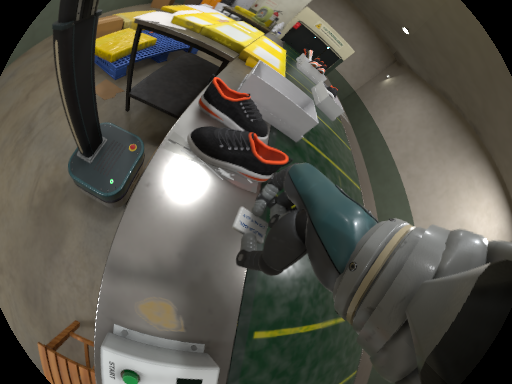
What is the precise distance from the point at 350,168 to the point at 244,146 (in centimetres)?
80.3

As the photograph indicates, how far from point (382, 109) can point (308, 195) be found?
17.050 ft

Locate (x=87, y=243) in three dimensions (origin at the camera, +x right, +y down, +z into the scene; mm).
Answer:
(-944, 288, 577)

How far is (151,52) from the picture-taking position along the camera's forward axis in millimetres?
1101

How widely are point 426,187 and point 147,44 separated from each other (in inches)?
180.15

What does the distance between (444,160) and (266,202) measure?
380.0 cm

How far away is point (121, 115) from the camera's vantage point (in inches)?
36.41

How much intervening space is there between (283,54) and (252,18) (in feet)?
6.051

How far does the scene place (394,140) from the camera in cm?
282.9

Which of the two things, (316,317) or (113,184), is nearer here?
(316,317)

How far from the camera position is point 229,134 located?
31.7 cm

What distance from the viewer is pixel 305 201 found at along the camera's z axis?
10.0cm

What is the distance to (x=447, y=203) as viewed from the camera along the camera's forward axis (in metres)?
1.486

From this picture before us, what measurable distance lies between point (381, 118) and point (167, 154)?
494.7cm

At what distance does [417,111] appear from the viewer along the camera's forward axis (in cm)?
232.2

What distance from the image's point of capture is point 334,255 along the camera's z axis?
0.067 meters

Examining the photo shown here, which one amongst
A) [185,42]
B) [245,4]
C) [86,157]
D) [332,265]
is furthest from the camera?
[245,4]

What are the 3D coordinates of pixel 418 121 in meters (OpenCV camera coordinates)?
(3.635, -1.577, 2.289)

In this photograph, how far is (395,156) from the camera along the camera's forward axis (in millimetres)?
2729

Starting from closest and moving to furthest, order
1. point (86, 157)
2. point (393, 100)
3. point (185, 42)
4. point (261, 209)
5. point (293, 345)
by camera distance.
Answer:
point (261, 209) → point (293, 345) → point (86, 157) → point (185, 42) → point (393, 100)

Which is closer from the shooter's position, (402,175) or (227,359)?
(227,359)

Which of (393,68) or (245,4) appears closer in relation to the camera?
(245,4)

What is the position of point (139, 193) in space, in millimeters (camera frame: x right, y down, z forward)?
(-205, 3, 249)
